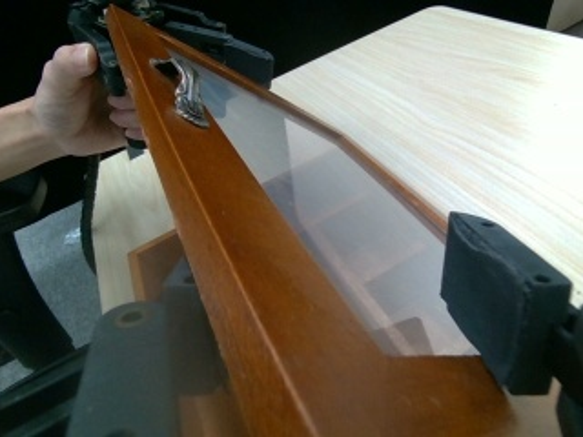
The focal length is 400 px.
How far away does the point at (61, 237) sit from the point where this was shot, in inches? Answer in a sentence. Seen from the camera, the point at (61, 237) lies at a depth of 67.4 in.
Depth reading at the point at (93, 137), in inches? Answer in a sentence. The point at (93, 137) has a depth from the camera of 13.8 in.
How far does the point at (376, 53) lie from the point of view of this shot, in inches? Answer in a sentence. The z-distance from the camera to the point at (376, 53) is 22.3 in.
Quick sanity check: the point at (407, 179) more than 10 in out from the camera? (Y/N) Y
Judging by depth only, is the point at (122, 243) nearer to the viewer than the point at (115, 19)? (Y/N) N
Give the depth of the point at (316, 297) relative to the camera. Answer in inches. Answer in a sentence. The distance between the lens and the point at (316, 297) is 3.2 in.
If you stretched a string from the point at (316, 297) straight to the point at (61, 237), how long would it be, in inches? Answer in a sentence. As the crow flies, the point at (316, 297) to the point at (61, 237) is 74.8 in.
